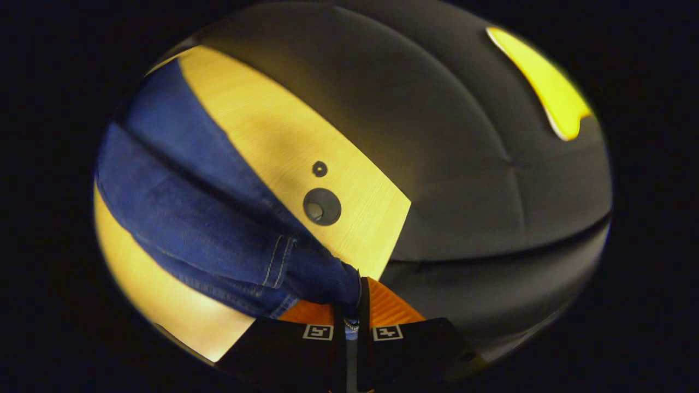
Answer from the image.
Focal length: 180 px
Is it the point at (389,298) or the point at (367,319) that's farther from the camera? the point at (389,298)
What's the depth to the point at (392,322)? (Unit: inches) 2.6 inches
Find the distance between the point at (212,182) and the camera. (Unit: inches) 7.0 inches
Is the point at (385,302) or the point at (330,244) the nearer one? the point at (385,302)
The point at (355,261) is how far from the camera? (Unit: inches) 11.8 inches
